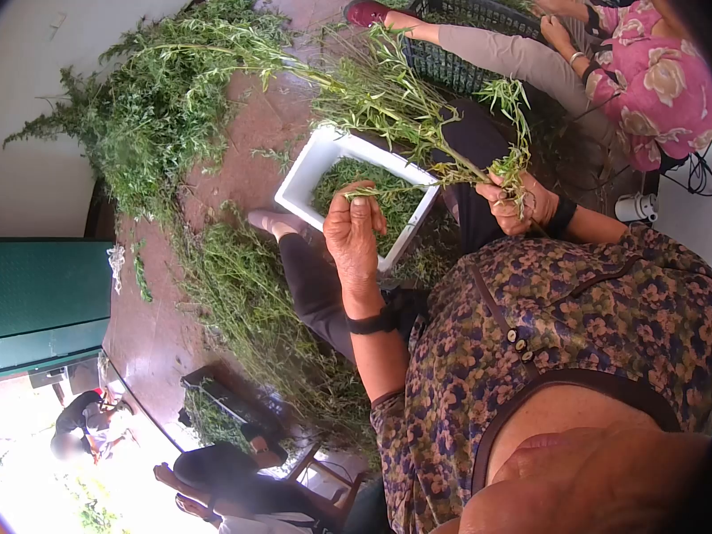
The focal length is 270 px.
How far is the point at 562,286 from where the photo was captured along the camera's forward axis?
0.20 m

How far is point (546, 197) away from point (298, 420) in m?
1.19

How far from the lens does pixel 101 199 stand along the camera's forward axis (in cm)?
146.1

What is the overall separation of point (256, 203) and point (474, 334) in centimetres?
101.0

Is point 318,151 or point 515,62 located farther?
point 318,151

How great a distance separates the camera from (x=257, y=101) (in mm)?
1037

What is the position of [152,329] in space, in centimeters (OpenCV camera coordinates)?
(-121.6, 39.2, 128.1)

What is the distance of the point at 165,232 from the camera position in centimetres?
122.4

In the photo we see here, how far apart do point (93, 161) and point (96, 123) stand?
1.398 feet

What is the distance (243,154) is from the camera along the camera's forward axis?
106.4 cm

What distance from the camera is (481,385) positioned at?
20.3 cm

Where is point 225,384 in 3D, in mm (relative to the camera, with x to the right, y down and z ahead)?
(-621, 578, 1123)

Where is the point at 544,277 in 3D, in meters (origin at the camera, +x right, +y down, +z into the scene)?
(0.186, 0.012, 0.222)

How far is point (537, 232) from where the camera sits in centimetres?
32.4

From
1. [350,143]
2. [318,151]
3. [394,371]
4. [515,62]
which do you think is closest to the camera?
[394,371]

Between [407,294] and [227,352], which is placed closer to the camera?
[407,294]

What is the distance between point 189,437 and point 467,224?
1914 millimetres

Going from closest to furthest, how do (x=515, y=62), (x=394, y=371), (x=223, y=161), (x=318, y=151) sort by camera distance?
(x=394, y=371), (x=515, y=62), (x=318, y=151), (x=223, y=161)

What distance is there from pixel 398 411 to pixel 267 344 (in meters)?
0.70

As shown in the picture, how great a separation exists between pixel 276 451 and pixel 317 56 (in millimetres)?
1624

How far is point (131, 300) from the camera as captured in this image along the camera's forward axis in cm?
134.2

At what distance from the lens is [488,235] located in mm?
485

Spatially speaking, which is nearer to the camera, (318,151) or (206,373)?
(318,151)
